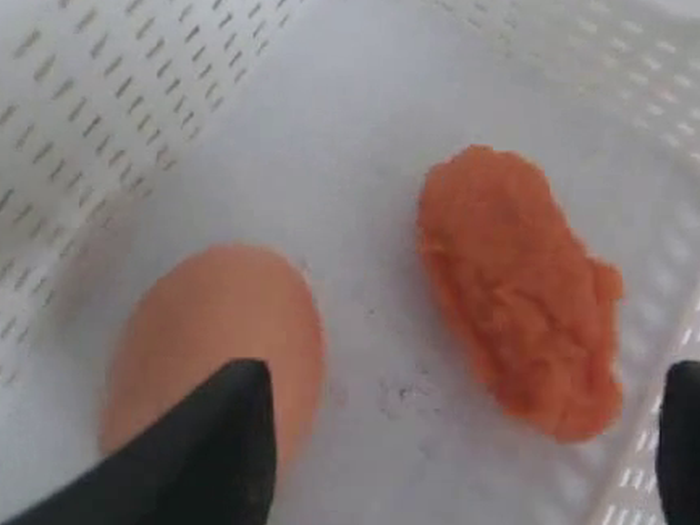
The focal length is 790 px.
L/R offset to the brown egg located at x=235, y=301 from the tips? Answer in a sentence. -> To be in line with the brown egg located at x=235, y=301, the fingertips should slide 4.8 centimeters to the left.
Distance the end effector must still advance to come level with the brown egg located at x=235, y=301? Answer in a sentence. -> Measured along the approach axis, the fingertips are short of the brown egg located at x=235, y=301 by 4.7 centimeters.
